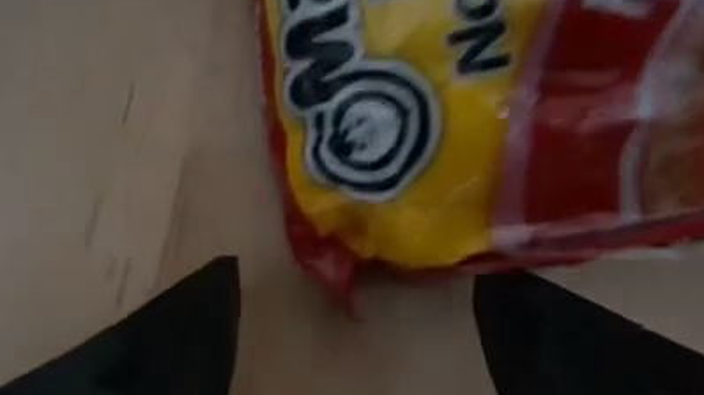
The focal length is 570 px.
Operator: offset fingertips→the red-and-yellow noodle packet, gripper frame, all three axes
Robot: 2.6 centimetres right, 4.2 centimetres up and 1.5 centimetres back
